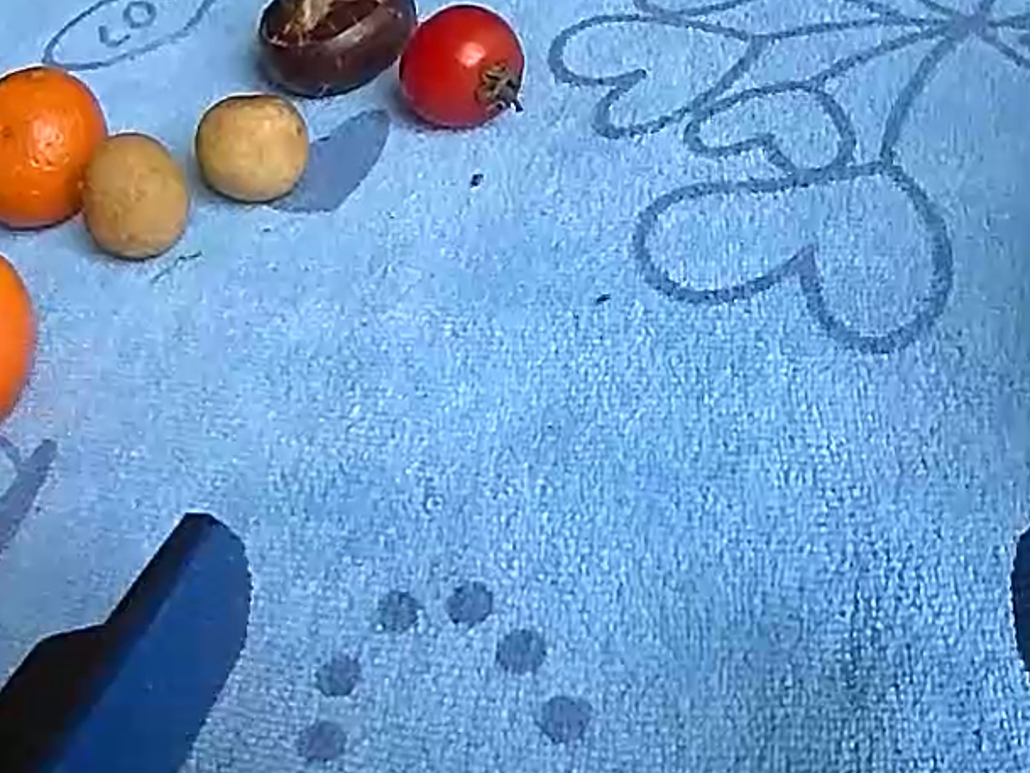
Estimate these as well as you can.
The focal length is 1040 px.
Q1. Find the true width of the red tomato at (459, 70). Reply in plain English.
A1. The estimated width of the red tomato at (459, 70) is 2.9 centimeters.

